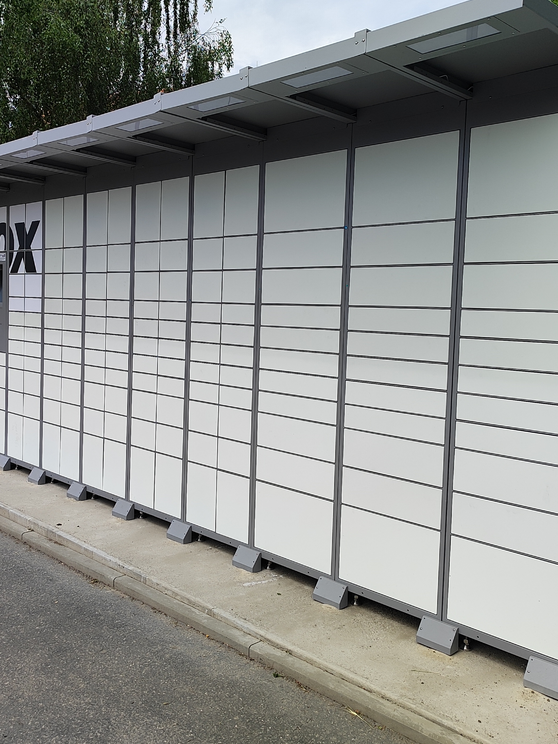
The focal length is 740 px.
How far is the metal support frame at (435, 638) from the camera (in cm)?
310.6
